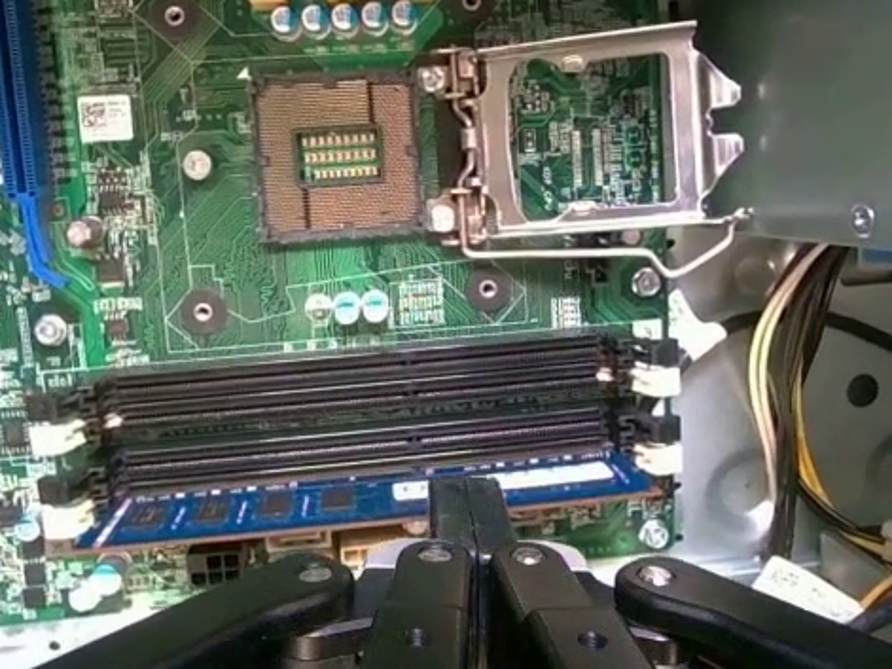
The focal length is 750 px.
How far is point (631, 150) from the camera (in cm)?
20.0
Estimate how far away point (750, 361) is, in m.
0.210
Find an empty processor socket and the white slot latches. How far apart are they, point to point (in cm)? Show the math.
Empty processor socket: pixel (341, 160), depth ≈ 19.3 cm
White slot latches: pixel (656, 463), depth ≈ 19.1 cm
Difference across the image ≈ 11.2 cm
Depth difference = 19.3 - 19.1 = 0.2 cm
Total distance = √(difference across the image² + depth difference²) = √(11.2² + 0.2²) = 11.2 cm
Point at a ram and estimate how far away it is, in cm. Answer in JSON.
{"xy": [277, 510], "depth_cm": 17.8}
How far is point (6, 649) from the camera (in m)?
0.214
